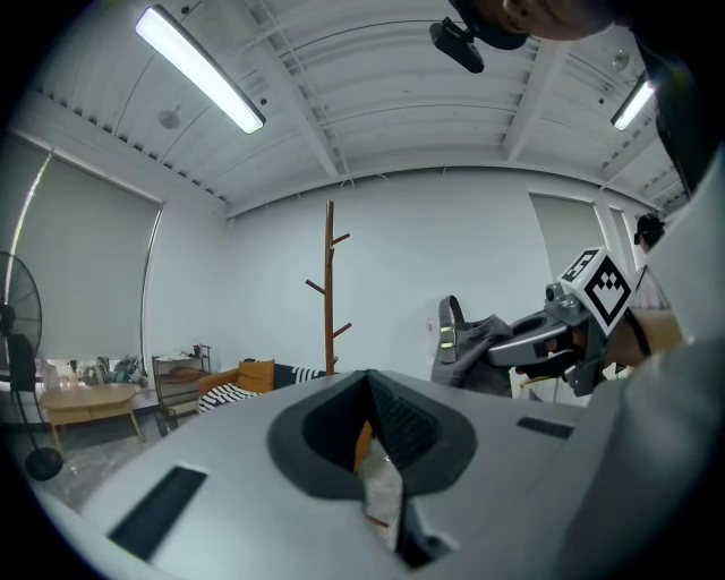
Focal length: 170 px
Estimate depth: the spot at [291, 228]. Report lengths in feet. It's roughly 6.5ft from the lens.
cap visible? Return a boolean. True
